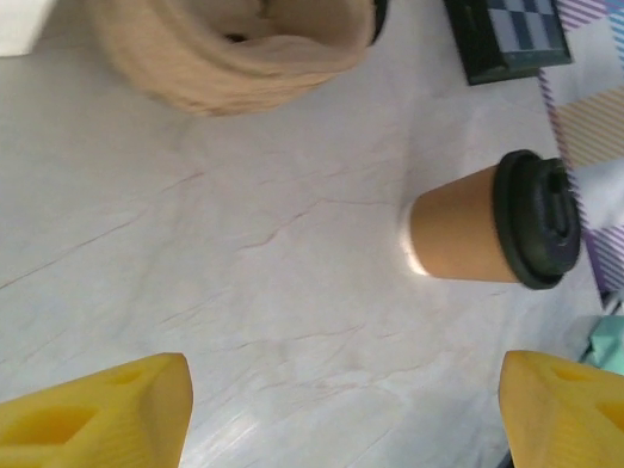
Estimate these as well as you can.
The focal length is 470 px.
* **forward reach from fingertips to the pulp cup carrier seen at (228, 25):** 6.1 inches
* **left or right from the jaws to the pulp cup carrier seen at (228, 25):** Left
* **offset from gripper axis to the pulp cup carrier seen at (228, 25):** Left by 2.0 inches, up by 2.0 inches
